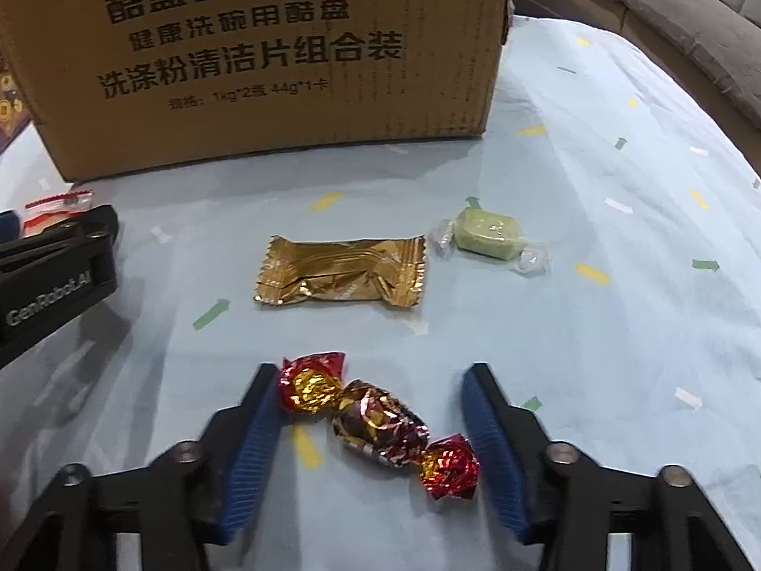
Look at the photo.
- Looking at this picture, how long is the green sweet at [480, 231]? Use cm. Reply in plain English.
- The overall length of the green sweet at [480, 231] works out to 2.8 centimeters.
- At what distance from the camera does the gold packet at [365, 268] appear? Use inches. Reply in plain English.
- From the lens, the gold packet at [365, 268] is about 5.6 inches away.
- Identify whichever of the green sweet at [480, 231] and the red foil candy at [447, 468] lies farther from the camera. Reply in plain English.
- Of the green sweet at [480, 231] and the red foil candy at [447, 468], the one with the larger depth is the green sweet.
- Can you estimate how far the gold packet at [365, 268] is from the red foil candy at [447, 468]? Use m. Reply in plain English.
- Measured in 3D, the distance from the red foil candy at [447, 468] to the gold packet at [365, 268] is 0.072 meters.
